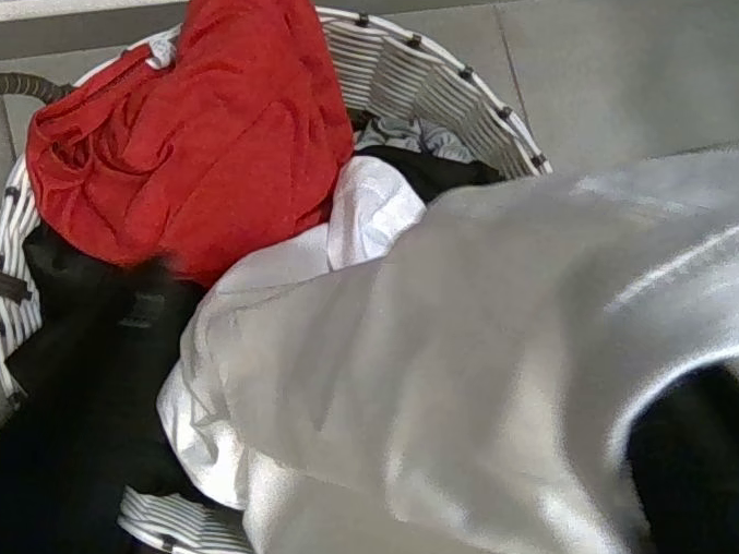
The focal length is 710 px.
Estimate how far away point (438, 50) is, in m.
0.472
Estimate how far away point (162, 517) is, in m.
0.440
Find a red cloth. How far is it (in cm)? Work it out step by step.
Position in the image: (187, 155)
Edges: (81, 249), (325, 47)
Size in the image = √((325 - 81)² + (249 - 47)²) = 317 px
True size ≈ 19.1 cm
Distance = focal length × true size / size in the image = 710 × 19.1 / 317 = 42.8 cm
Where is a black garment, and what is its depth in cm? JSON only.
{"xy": [433, 175], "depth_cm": 49.8}
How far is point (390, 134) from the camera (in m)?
0.555
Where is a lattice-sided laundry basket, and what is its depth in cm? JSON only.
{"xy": [405, 79], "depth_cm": 50.5}
